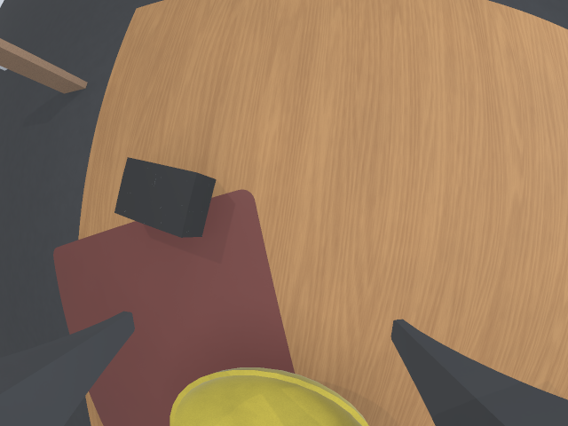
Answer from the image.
- Work out how far the block at column 165, row 197 is from the camera's viewpoint. I need it in cm. A rough figure will do. Return JSON.
- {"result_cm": 15}
- Compared to the surface at column 556, row 217, how much farther from the lens is the surface at column 221, row 40 (cm)? A rough figure will do. Return JSON.
- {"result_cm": 6}
- What's the range from the camera to the surface at column 453, row 302 (cm)? A rough figure will do. Return JSON.
- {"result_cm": 14}
- From where this photo was taken, how far away is the surface at column 287, row 65 (cm)? A rough figure will do. Return JSON.
- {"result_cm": 17}
- the depth at the surface at column 441, row 290 (cm)? A rough figure will do. Return JSON.
- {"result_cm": 14}
- If I'm looking through this camera, how far away is the surface at column 160, row 200 (cm)? A rough figure will do. Return JSON.
- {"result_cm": 15}
- Quick one: depth of the surface at column 267, row 151 (cm)? A rough figure will do. Return JSON.
- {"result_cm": 17}
